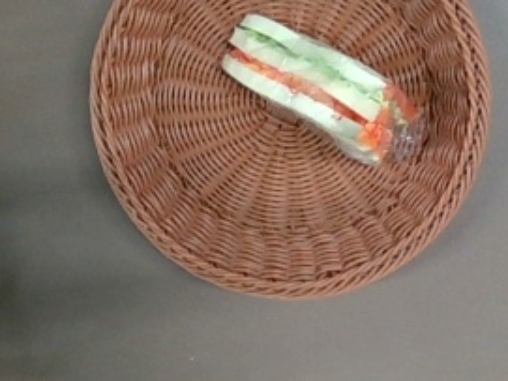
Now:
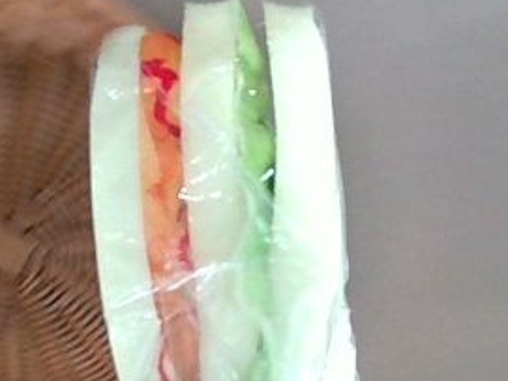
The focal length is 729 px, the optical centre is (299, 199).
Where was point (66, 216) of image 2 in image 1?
hidden
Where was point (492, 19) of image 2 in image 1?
out of view
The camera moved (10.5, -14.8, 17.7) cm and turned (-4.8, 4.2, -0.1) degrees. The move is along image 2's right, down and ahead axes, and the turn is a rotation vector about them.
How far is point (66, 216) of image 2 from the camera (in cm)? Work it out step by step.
Match in image 1: hidden, so can't triangulate
Depth by eye ≈ 37.9 cm
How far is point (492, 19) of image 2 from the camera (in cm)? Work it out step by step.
Match in image 1: out of view, so can't triangulate
Depth by eye ≈ 36.7 cm
